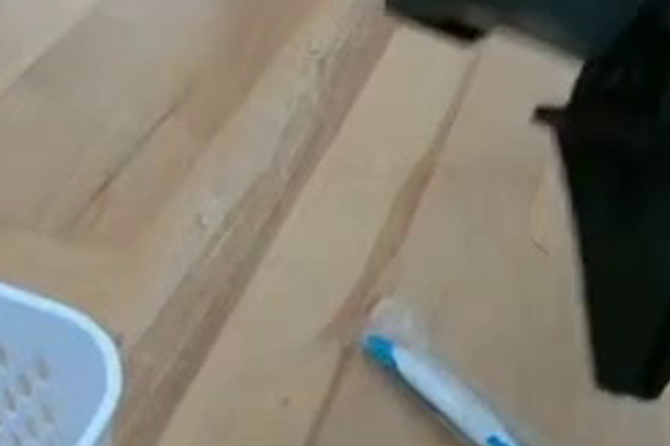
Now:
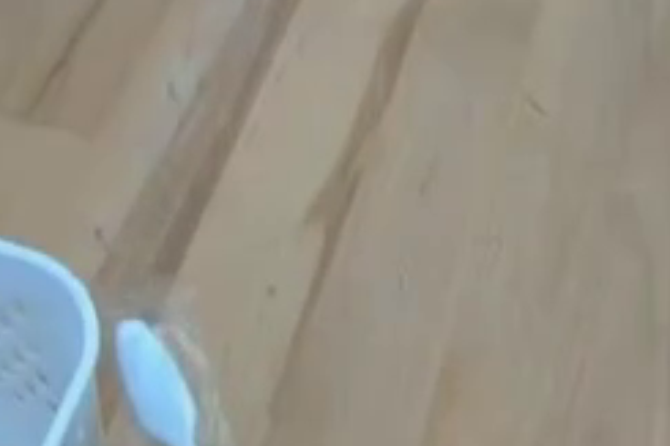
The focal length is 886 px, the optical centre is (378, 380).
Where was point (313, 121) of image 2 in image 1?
[331, 253]
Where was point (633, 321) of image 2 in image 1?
[641, 445]
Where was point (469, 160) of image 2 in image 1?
[479, 293]
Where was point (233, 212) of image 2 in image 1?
[251, 327]
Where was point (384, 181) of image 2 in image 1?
[397, 308]
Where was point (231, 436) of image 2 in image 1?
out of view
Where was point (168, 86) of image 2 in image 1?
[196, 216]
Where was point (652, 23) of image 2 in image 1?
hidden
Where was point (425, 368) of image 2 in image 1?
out of view
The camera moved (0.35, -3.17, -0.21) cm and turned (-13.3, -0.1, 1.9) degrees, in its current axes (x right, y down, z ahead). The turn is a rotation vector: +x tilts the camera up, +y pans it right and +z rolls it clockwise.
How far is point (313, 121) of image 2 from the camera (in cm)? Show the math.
Same point in image 1: (331, 253)
Lens distortion: small
Without the rotation = (331, 253) rotated by (13.3, 0.1, -1.9) degrees = (322, 34)
Shift in y = 34 − 121 = -87 px
Pixels from centre = 34 − 380 = -346 px
Depth = (focal length × move down − pixels from centre × move ahead) / shift = (886 × (-3.17) − (-346) × (-0.21)) / (-87) = (-2808.62 − 72.66) / (-87) = -2881.28 / (-87) = 33.1 cm
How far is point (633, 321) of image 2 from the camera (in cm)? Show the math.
Same point in image 1: (641, 445)
Lens distortion: small
Without the rotation = (641, 445) rotated by (13.3, 0.1, -1.9) degrees = (644, 229)
Shift in y = 229 − 321 = -92 px
Pixels from centre = 229 − 380 = -151 px
Depth = (focal length × move down − pixels from centre × move ahead) / shift = (886 × (-3.17) − (-151) × (-0.21)) / (-92) = (-2808.62 − 31.71) / (-92) = -2840.33 / (-92) = 30.9 cm
